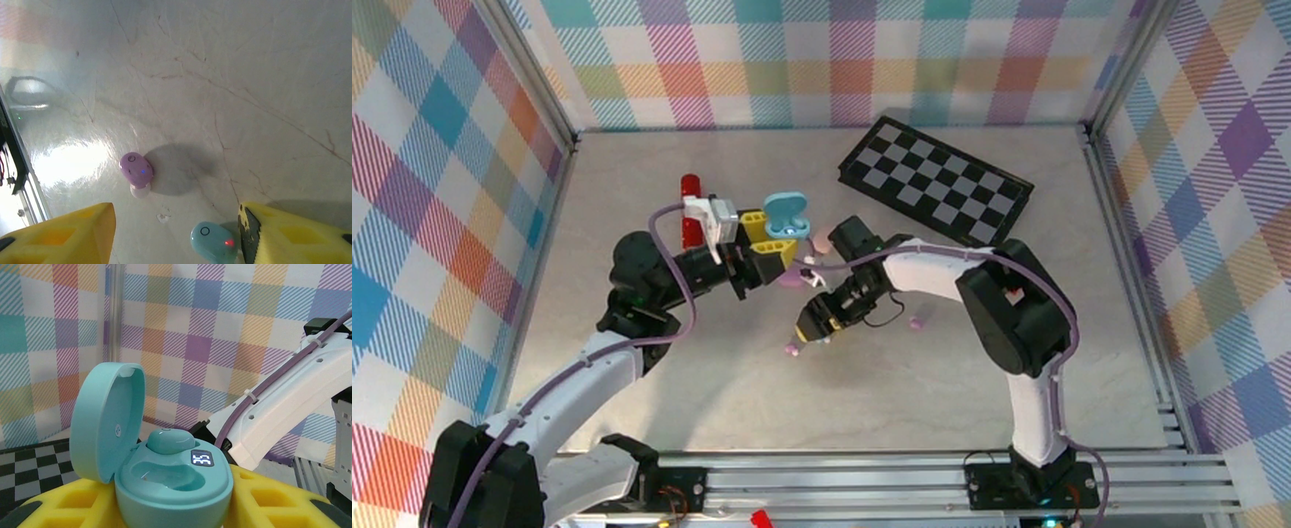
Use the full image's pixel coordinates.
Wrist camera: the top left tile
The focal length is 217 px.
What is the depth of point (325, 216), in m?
0.074
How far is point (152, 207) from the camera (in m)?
0.131
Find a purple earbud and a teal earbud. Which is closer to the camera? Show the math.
Purple earbud: at (135, 167), depth ≈ 11.9 cm
Teal earbud: at (214, 241), depth ≈ 9.1 cm
Comparison: 9.1 < 11.9
Closer to the camera: teal earbud
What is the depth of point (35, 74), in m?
0.226
